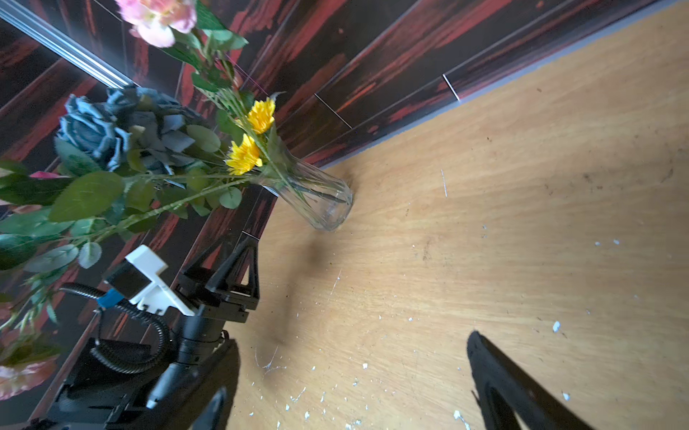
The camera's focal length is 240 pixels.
Would you mind estimating how wide the vase is?

3.3 inches

how long is the thing, the vase

7.0 inches

For the log: distance between the yellow sunflower at column 245, row 156 and the pink rose at column 154, row 15?

7.1 inches

Is the pink rose at column 154, row 15 farther from the camera than the yellow sunflower at column 245, row 156, or is it the other way around?

The yellow sunflower

What depth would a depth sensor at the camera report for the vase?

17.8 inches

